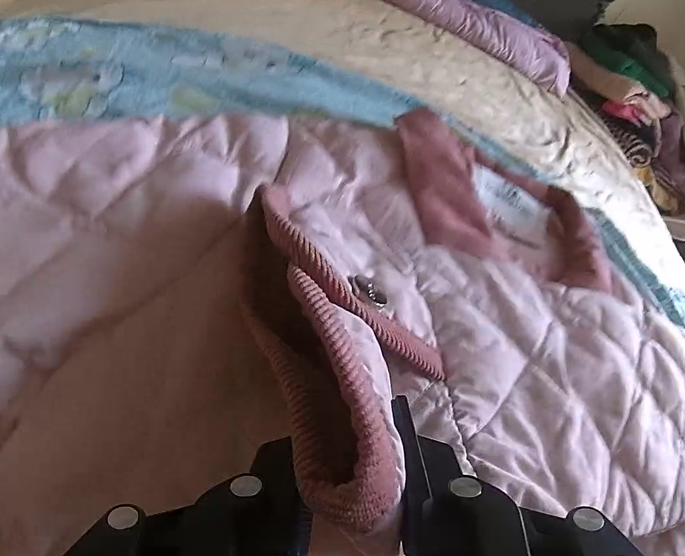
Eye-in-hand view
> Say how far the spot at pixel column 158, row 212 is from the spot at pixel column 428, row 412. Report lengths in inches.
5.5 in
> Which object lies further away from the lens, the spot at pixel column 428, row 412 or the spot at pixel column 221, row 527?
the spot at pixel column 428, row 412
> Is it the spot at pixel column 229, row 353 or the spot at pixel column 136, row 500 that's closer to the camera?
the spot at pixel column 136, row 500
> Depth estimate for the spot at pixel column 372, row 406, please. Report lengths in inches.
3.4 in
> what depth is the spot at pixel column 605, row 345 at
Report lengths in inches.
8.3 in
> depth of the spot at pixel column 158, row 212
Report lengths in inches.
6.4 in
